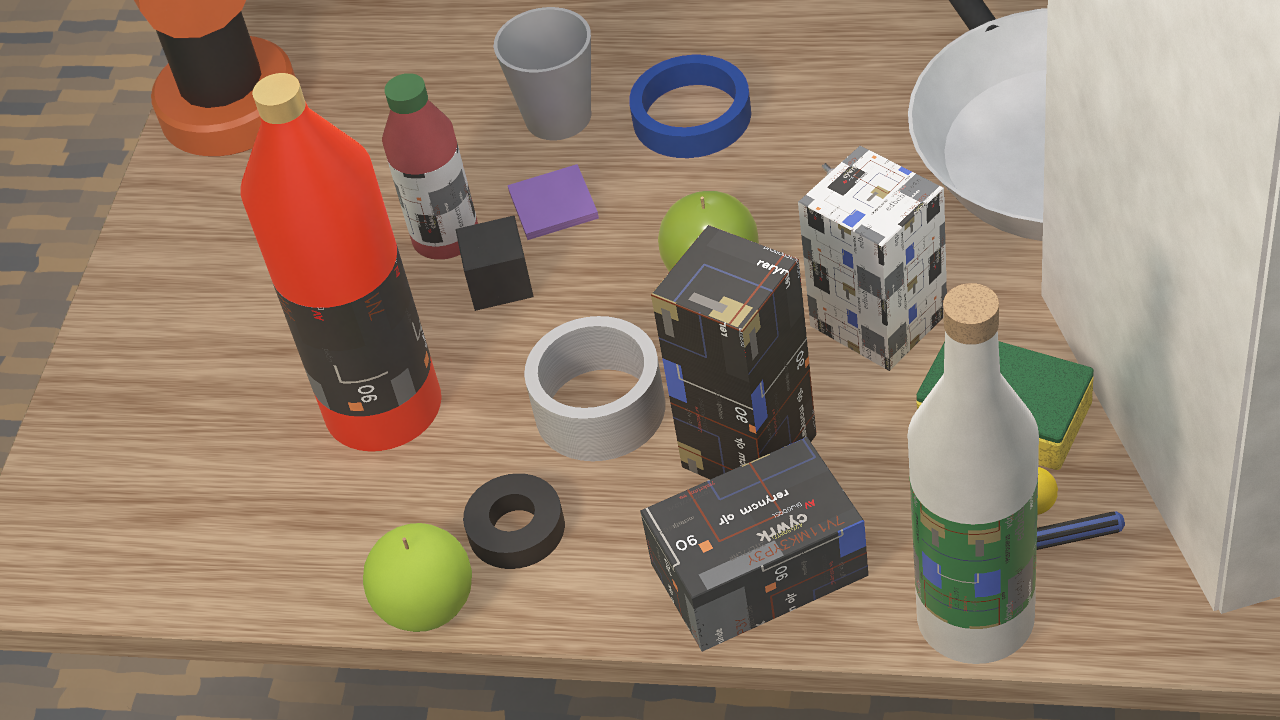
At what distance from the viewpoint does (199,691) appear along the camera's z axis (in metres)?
2.528

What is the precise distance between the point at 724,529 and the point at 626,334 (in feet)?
0.664

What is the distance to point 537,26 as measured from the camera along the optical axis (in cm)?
173.1

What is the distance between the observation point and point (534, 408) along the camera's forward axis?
59.64 inches

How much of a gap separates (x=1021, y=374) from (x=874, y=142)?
0.295m

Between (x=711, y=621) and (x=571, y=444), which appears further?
(x=571, y=444)

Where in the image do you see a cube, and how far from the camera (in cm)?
[494, 263], 159.6 cm

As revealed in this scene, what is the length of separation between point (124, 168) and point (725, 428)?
1930mm

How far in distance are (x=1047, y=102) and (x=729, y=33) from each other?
1.443 feet

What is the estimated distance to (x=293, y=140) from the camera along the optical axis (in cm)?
135.7

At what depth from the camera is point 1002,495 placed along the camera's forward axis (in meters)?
1.242

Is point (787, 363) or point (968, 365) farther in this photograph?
point (787, 363)

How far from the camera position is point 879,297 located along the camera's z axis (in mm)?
1484

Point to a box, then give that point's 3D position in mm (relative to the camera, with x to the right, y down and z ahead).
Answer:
(734, 352), at (60, -5, 1362)

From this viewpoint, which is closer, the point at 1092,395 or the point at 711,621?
the point at 711,621

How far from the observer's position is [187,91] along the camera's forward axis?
1764 millimetres

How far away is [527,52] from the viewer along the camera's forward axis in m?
1.741

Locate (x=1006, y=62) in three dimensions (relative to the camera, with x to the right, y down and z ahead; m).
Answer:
(0.292, -0.237, 1.713)

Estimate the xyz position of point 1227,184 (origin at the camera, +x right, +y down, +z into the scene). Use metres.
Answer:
(0.313, -0.094, 1.145)
